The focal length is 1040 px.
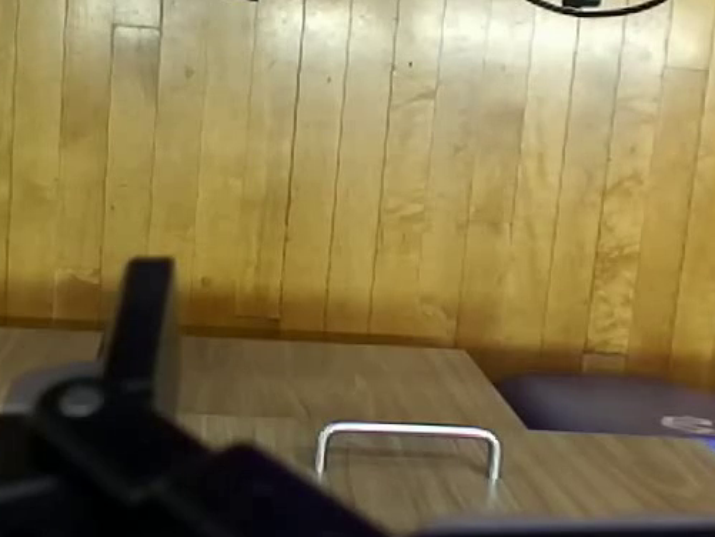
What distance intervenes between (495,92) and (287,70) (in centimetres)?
26.6

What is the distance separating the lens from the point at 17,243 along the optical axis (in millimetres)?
1273

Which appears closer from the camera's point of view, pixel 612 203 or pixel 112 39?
pixel 112 39

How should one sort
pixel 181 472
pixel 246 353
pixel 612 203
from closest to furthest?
pixel 181 472 < pixel 246 353 < pixel 612 203

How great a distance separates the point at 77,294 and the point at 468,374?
493mm

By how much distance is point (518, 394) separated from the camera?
126.9 centimetres

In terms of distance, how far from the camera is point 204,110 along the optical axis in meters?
1.273

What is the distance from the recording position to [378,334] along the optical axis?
137.2cm

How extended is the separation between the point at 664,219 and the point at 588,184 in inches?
4.43

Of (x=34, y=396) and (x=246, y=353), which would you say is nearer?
(x=34, y=396)

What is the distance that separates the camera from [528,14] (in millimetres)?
1309

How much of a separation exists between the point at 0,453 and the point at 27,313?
124.2 cm

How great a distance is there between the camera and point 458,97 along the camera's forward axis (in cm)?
132.0

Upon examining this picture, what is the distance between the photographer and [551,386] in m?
1.314

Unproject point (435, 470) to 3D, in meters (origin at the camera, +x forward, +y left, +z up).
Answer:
(0.912, -0.064, -0.170)

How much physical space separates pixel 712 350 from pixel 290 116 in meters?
0.646

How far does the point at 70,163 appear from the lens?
4.139ft

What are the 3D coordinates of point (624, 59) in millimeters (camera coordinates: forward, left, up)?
(1342, -337, 267)

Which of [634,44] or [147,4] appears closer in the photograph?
[147,4]

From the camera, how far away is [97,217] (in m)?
1.282

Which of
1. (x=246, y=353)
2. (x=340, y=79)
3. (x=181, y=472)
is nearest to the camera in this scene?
(x=181, y=472)

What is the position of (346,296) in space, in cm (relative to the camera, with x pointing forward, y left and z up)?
(135.4, 1.7, -3.5)

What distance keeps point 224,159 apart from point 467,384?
40.4 centimetres
